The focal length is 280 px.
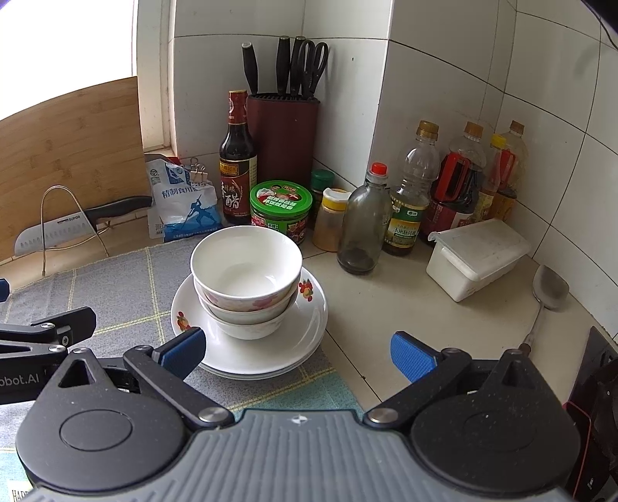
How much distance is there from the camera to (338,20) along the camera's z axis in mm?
350

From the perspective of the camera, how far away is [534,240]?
526 millimetres

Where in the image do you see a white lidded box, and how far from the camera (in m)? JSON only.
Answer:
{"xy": [477, 256], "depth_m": 0.385}

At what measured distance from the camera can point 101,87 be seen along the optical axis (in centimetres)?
33.3

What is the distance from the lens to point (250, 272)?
0.317m

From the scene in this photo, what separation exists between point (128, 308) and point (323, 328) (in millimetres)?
268

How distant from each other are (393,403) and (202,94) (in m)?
0.558

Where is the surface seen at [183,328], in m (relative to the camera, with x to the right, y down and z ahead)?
(-0.129, 0.071, 0.298)

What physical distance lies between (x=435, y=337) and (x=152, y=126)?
66.5cm

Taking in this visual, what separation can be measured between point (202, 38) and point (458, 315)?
25.16 inches

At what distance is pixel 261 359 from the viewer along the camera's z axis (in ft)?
0.950

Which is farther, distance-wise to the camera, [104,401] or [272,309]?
[272,309]

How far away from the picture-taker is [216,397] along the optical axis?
274mm

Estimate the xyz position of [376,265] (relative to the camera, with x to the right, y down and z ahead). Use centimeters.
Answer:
(12.2, 0.3, 44.9)

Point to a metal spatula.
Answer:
(548, 293)

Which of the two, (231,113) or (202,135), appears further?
(202,135)

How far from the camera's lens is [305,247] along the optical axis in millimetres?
490

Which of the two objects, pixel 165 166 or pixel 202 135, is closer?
pixel 165 166

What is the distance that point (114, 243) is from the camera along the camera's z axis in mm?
458
